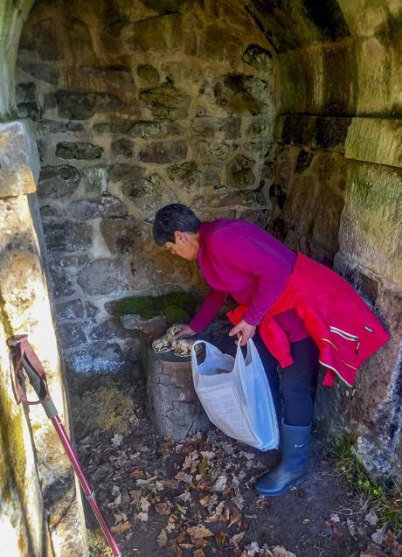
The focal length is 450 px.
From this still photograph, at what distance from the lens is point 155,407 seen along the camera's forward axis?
322 cm

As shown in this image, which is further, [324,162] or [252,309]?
[324,162]

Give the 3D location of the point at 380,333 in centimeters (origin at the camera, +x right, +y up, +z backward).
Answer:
(95, -29, -240)

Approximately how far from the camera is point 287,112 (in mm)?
3342

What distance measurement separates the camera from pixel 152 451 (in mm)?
3137

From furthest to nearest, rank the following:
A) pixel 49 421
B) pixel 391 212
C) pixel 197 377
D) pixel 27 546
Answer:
pixel 197 377 > pixel 391 212 > pixel 49 421 > pixel 27 546

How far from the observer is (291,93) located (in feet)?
10.7

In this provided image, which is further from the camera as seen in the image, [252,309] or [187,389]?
[187,389]

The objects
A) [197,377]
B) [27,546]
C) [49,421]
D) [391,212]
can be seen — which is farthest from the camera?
[197,377]

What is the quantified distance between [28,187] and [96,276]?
197 centimetres

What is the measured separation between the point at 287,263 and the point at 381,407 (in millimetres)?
977

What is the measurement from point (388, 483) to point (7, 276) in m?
2.35

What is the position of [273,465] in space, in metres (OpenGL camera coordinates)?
(0.47, -1.22, -2.97)

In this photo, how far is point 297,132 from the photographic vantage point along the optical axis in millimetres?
3191

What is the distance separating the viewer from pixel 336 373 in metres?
2.62

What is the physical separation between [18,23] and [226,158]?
1.72m

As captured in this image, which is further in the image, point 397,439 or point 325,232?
point 325,232

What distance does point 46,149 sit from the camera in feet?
10.4

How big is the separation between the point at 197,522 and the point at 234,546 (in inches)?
10.1

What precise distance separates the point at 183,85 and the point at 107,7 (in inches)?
26.7

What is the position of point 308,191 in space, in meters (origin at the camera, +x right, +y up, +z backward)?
(0.76, 0.61, -3.20)

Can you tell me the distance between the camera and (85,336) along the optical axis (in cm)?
370

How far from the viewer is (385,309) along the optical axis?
2.45 m
